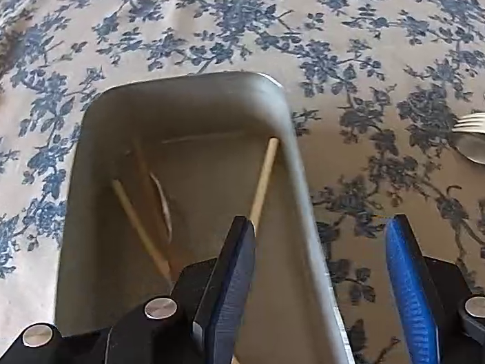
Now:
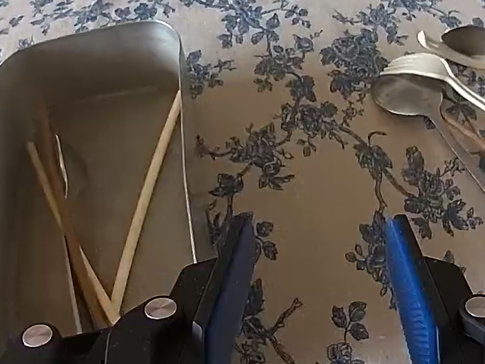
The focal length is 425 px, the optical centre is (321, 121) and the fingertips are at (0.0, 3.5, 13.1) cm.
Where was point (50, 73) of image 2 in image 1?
[145, 114]
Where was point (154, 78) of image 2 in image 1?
[246, 124]
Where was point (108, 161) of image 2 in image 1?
[202, 205]
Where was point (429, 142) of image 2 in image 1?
out of view
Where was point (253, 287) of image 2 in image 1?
[355, 327]
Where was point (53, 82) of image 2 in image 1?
[147, 123]
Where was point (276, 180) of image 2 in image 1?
[370, 229]
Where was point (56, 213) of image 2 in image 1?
[154, 256]
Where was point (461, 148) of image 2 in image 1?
out of view
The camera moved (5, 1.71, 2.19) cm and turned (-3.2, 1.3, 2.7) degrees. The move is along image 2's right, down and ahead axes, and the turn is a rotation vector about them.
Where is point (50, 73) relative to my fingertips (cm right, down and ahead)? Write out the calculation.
In image 1: (145, 114)
Lens distortion: too large to triangulate
Depth ≈ 22.9 cm
Right of the camera ≈ -17.2 cm
Down from the camera ≈ -3.1 cm
Offset = (right, down, depth) − fingertips = (-17.2, -3.1, 22.9) − (0.0, 3.5, 13.1) = (-17.2, -6.6, 9.8) cm
Between the fingers? no
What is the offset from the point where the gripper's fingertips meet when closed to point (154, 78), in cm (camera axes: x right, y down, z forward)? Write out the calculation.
In image 1: (246, 124)
Lens distortion: too large to triangulate
Depth ≈ 25.5 cm
Right of the camera ≈ -10.6 cm
Down from the camera ≈ -2.8 cm
Offset = (right, down, depth) − fingertips = (-10.6, -2.8, 25.5) − (0.0, 3.5, 13.1) = (-10.6, -6.3, 12.4) cm
Between the fingers? no
